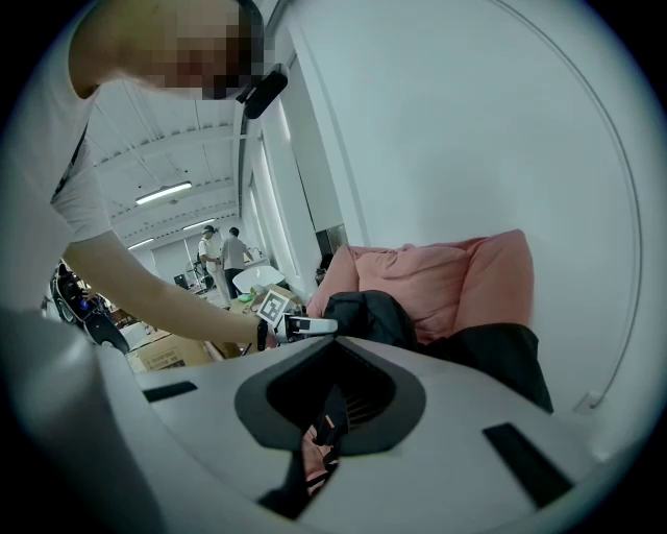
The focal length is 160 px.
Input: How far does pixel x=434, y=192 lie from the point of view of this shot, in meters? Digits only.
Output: 0.353
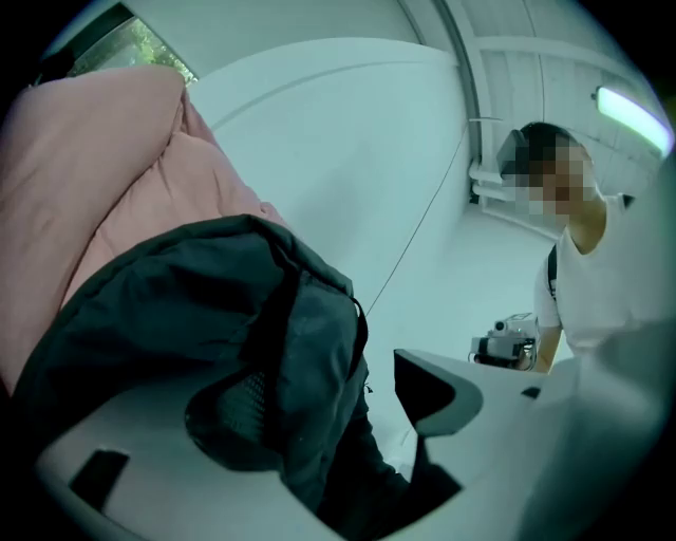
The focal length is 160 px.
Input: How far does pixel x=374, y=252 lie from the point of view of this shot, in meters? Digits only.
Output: 0.600
